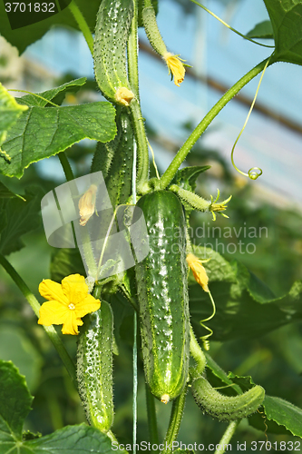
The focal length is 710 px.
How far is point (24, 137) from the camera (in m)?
0.370
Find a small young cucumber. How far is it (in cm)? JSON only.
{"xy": [164, 296], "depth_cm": 37.4}
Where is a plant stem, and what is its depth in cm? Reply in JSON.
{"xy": [208, 122], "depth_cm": 40.4}
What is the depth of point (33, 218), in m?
0.518
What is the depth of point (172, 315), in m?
0.373
